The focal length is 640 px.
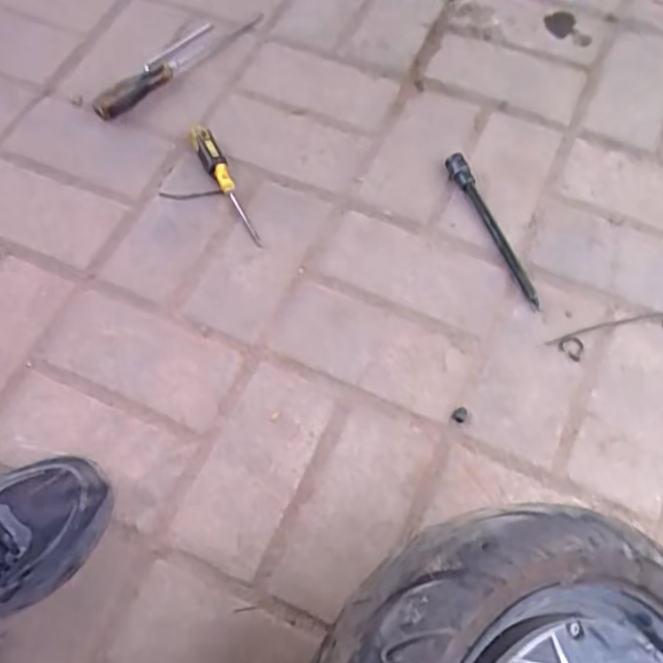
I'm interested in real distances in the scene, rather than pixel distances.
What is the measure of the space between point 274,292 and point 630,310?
0.349 m

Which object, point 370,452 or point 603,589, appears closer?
point 603,589

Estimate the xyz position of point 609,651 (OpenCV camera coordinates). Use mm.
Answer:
(161, 186, 372)

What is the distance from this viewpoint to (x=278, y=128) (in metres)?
0.706

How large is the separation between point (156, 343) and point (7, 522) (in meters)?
0.199

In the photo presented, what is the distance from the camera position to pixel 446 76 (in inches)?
28.78

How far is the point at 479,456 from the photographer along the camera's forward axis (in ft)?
1.890

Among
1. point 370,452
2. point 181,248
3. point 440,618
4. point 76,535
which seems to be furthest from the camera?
point 181,248

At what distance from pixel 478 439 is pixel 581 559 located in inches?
8.31

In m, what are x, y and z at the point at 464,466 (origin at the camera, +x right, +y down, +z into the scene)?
(0.119, 0.121, 0.572)

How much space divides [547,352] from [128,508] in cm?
40.8

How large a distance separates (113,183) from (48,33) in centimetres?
18.0

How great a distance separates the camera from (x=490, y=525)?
37.6 centimetres

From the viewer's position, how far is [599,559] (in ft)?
1.247

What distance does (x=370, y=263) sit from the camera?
647 mm

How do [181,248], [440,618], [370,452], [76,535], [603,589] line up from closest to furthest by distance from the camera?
[440,618], [603,589], [76,535], [370,452], [181,248]

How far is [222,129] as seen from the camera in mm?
700

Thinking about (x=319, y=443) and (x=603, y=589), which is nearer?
(x=603, y=589)

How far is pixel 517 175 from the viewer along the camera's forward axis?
27.10 inches

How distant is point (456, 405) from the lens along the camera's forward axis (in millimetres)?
593

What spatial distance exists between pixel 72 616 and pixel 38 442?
5.94 inches

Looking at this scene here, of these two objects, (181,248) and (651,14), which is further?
(651,14)

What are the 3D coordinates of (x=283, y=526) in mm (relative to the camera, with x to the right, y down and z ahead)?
(-41, 167, 549)
